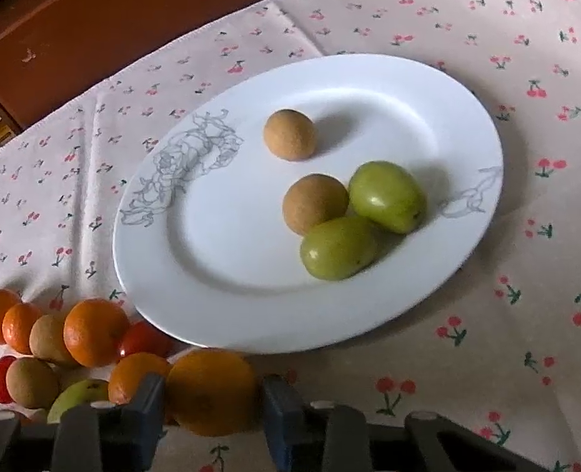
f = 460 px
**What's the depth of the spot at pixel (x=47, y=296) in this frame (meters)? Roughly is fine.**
I'd estimate 0.25 meters.

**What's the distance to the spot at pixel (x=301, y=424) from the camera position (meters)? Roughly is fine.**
It's roughly 0.10 meters from the lens.

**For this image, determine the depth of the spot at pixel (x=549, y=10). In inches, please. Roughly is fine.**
9 inches.

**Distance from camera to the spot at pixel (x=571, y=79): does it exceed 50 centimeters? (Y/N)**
N

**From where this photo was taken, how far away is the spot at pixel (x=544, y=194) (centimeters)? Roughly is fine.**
Approximately 18 centimeters.

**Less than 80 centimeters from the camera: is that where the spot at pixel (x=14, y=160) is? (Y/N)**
Y

